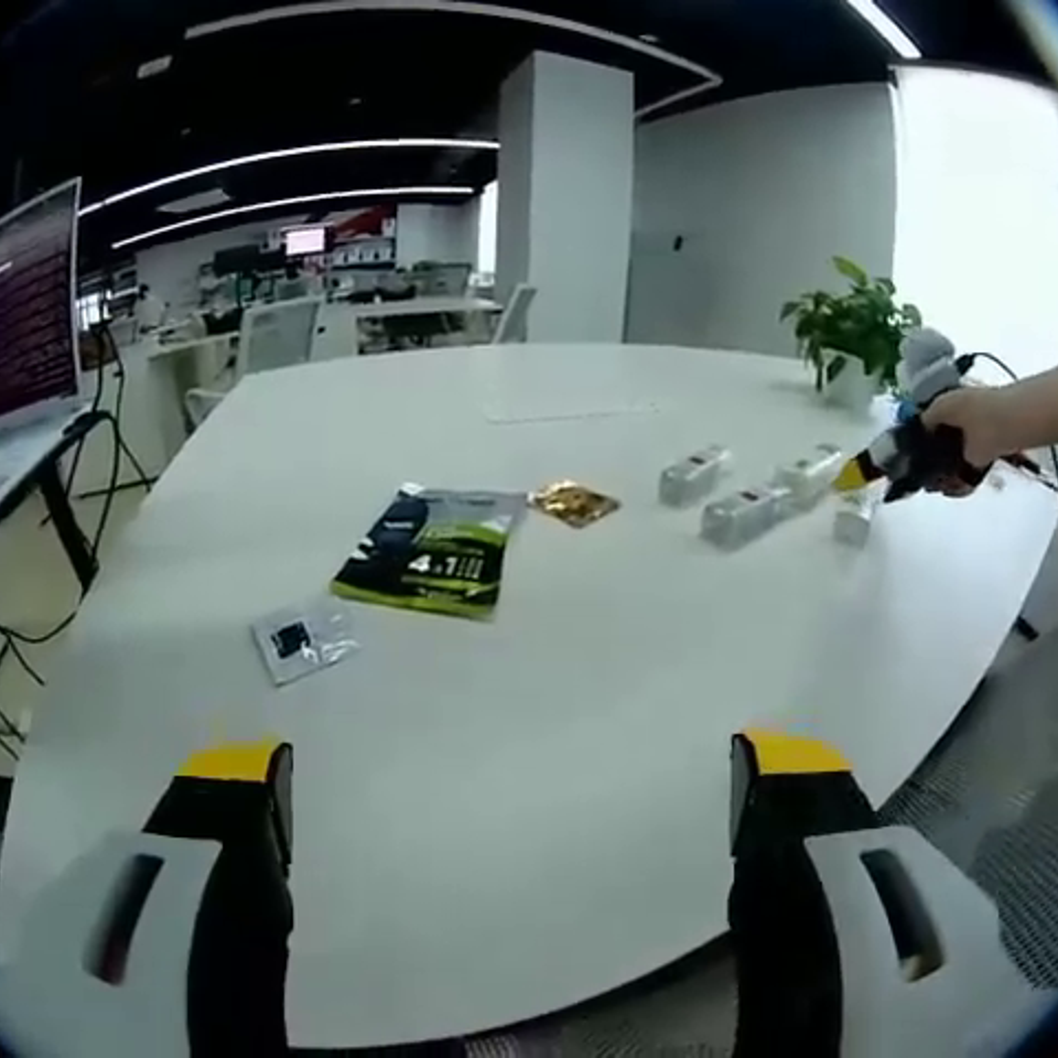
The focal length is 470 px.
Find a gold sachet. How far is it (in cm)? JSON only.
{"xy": [571, 503], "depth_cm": 41.7}
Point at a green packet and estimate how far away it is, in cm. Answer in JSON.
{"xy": [433, 552], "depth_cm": 34.9}
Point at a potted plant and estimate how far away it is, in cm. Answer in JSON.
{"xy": [854, 331], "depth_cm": 73.7}
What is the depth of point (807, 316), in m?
0.881
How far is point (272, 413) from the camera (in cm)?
67.4
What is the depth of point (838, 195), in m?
1.662
